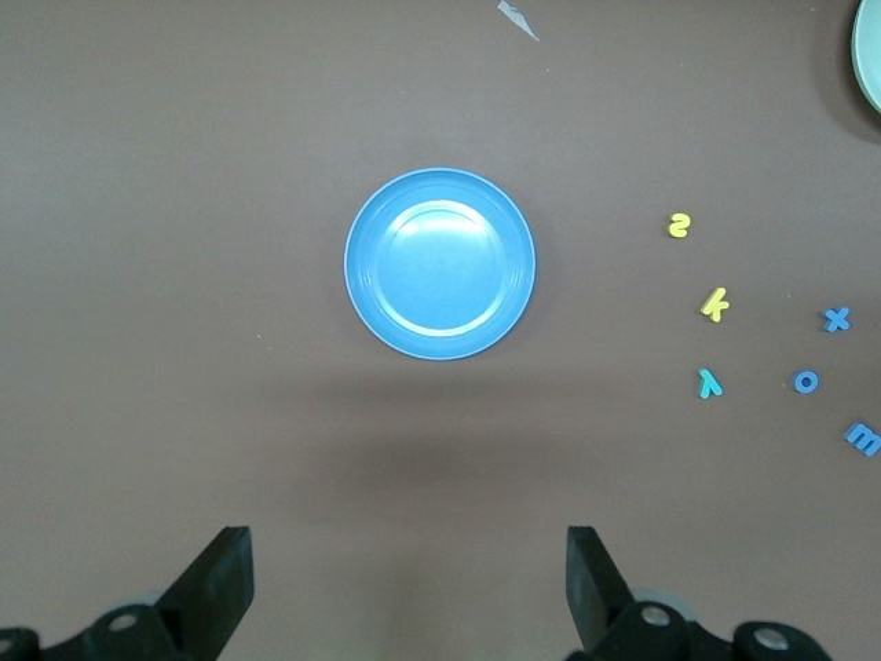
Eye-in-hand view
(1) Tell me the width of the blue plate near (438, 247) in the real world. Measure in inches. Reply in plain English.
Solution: Side to side, the width of the blue plate near (438, 247) is about 7.7 inches.
